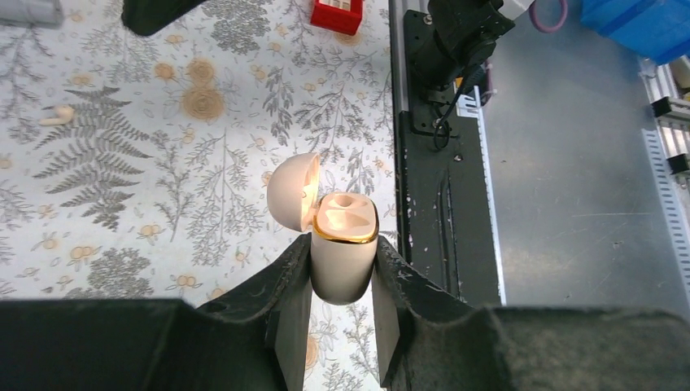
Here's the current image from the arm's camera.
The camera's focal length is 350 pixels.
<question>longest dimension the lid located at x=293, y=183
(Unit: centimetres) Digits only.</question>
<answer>2.5</answer>
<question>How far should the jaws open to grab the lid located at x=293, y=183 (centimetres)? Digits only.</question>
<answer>1.7</answer>
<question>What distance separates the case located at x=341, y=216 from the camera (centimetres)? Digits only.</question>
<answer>11.3</answer>
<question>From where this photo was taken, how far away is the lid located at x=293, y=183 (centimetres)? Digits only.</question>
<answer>11.4</answer>
